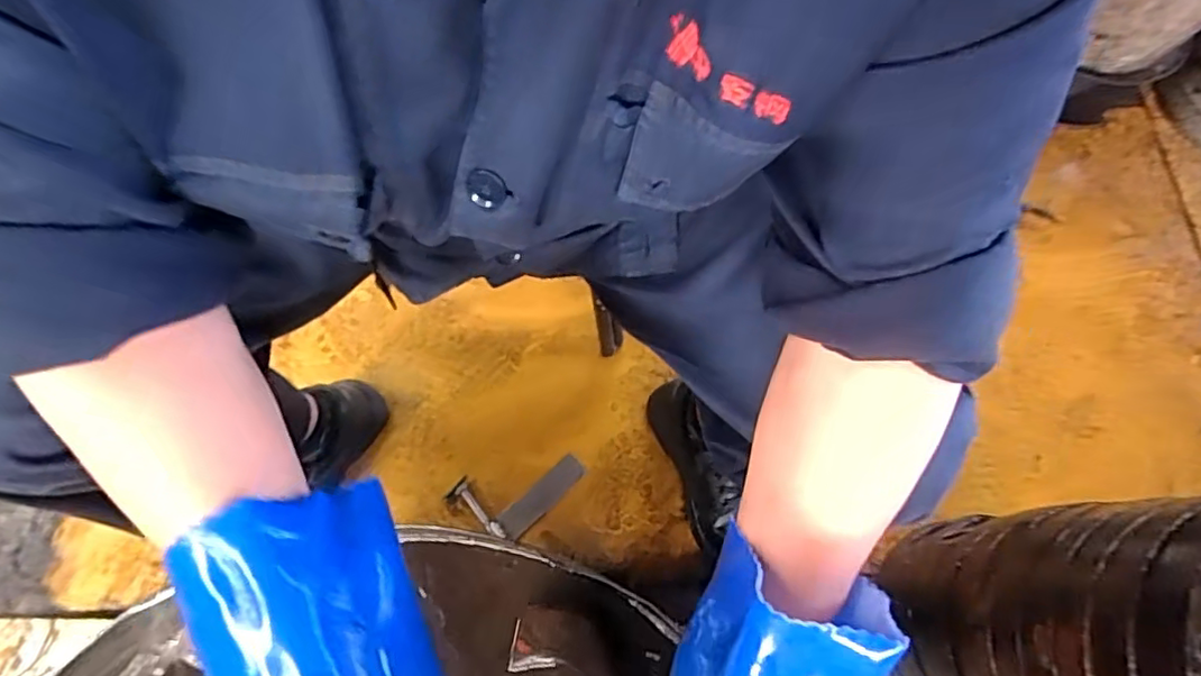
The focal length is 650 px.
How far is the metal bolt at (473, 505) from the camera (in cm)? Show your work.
Endpoints: (461, 477), (505, 538)
Real size ≈ 9.2 cm
Size in the image = √((505 - 461)² + (538 - 477)²) = 75 px
Distance = focal length × real size / size in the image = 650 × 9.2 / 75 = 79.7 cm
